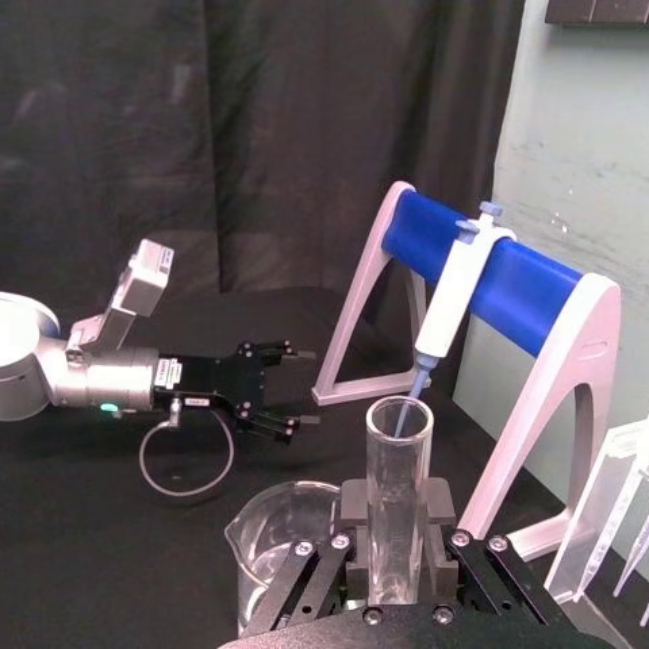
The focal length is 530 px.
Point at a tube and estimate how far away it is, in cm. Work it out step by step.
Pixel: (396, 473)
Endpoints: (367, 501), (425, 501)
Size in pixels = 425 - 367 = 58 px
Actual size: about 1.5 cm
Depth = focal length * actual size / size in pixels = 530 * 1.5 / 58 = 13.7 cm
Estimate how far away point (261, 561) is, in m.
0.372
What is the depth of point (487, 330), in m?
1.049
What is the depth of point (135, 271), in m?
0.367
